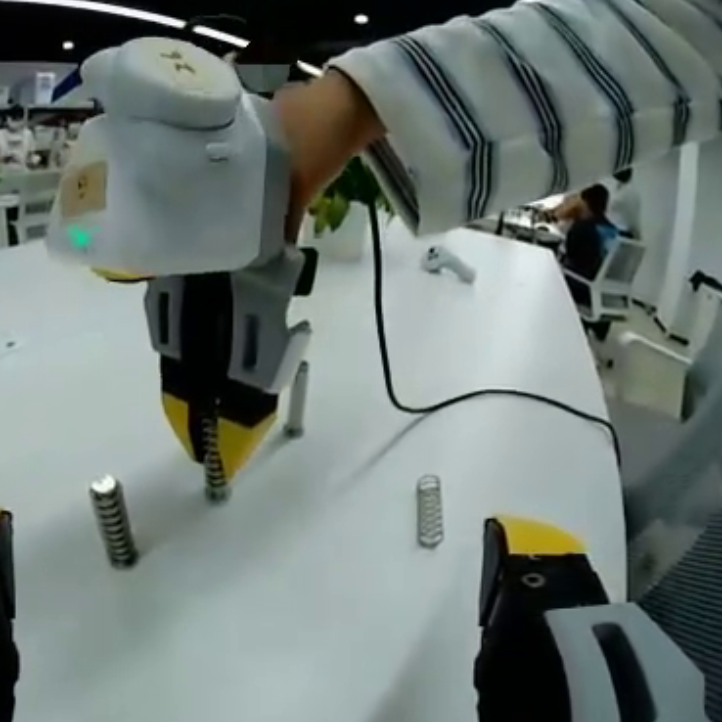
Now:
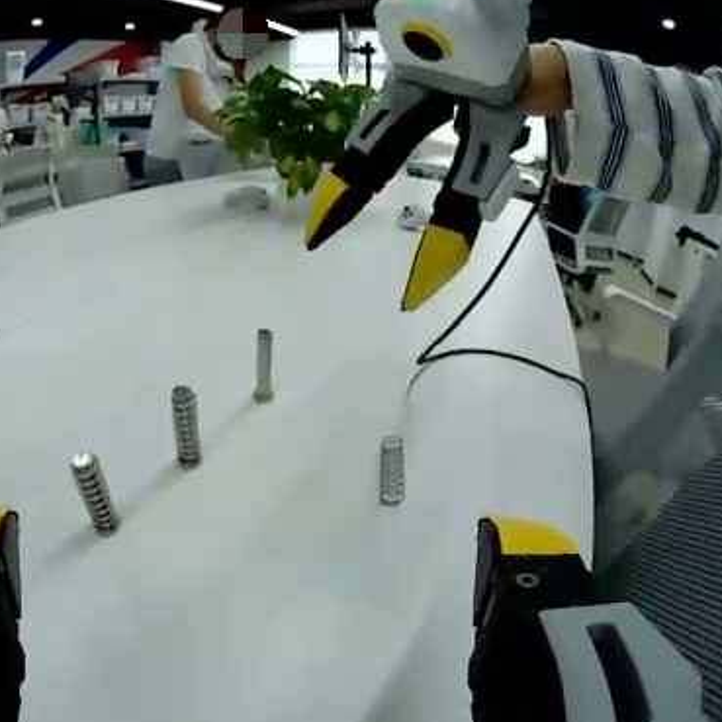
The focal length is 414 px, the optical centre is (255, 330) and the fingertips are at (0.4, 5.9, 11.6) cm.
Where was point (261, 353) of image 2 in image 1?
[296, 385]
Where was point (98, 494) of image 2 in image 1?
[118, 523]
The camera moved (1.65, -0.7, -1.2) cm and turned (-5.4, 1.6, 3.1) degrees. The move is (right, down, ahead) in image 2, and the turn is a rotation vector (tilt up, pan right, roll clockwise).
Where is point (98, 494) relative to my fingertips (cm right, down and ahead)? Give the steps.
Match in image 1: (118, 523)
Lens distortion: too large to triangulate
Depth ≈ 19.1 cm
Right of the camera ≈ -8.1 cm
Down from the camera ≈ 8.4 cm
From the fingertips = (right, down, depth) - fingertips = (-8.1, 8.4, 19.1) - (0.4, 5.9, 11.6) = (-8.5, 2.5, 7.5) cm
Between the fingers? no
